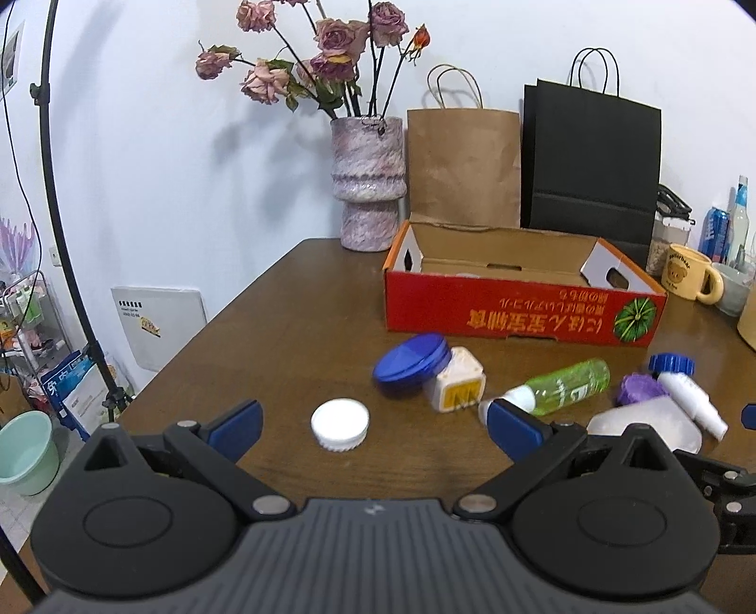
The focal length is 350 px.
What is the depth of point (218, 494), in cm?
5.8
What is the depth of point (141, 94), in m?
0.634
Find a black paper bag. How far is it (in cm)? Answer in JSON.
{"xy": [591, 148], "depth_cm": 46.1}
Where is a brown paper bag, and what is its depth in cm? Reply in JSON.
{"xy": [463, 156], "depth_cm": 56.1}
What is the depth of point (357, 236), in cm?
61.5
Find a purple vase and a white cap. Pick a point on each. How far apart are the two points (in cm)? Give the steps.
Purple vase: pixel (368, 146), depth ~ 52.4 cm
White cap: pixel (339, 423), depth ~ 24.2 cm
Offset across the image ~ 35.0 cm
Depth offset = 52.4 - 24.2 = 28.2 cm
Distance = sqrt(offset across the image**2 + depth offset**2) = sqrt(35.0**2 + 28.2**2) = 44.9 cm
